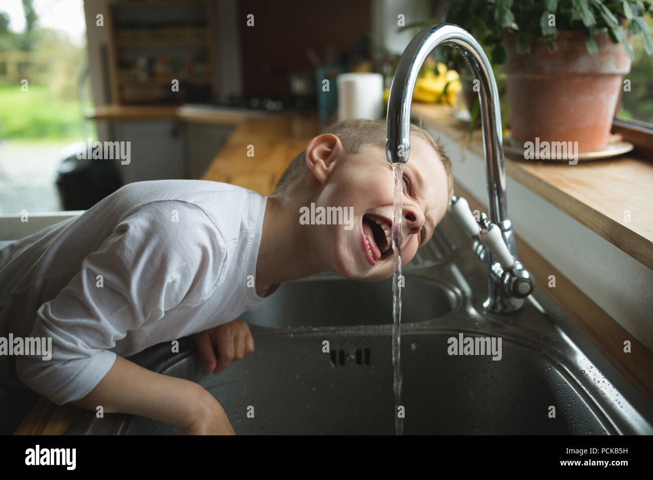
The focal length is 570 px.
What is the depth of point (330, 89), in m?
2.865
